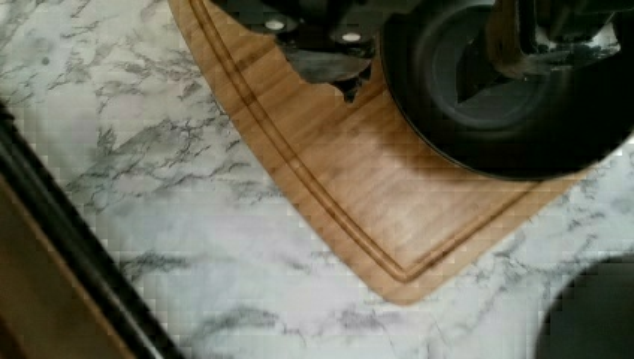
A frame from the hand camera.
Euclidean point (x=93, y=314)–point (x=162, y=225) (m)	0.085
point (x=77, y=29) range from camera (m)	0.359
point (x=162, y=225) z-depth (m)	0.352
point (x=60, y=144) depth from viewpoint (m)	0.355
